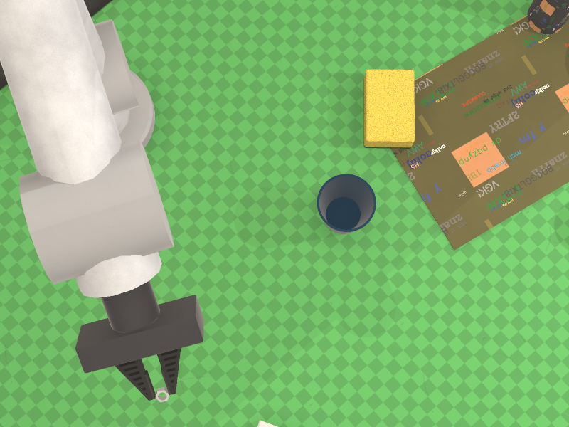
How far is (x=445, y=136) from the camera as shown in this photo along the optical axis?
4.766 feet

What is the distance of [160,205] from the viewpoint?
3.354 ft

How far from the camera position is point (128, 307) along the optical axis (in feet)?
3.395

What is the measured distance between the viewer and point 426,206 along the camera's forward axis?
4.713ft

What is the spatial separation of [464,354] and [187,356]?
35.9cm

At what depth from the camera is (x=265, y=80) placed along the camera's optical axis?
1.470 m

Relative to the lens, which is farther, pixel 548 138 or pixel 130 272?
pixel 548 138

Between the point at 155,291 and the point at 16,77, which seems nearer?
the point at 16,77

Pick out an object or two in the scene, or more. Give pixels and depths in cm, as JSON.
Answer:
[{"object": "cup", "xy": [346, 203], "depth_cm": 143.3}]

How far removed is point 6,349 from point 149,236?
496mm

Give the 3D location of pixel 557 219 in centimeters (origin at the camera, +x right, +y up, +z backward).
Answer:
(36.2, -0.8, -143.4)

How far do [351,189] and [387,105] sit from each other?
0.401 feet

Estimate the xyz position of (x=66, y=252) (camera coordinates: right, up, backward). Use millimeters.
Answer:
(-198, -36, -979)

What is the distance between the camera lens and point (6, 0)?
957mm

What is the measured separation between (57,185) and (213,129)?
0.495m

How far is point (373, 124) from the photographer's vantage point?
1.415 meters

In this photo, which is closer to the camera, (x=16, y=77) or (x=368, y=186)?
(x=16, y=77)

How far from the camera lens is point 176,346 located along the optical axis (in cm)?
105.1
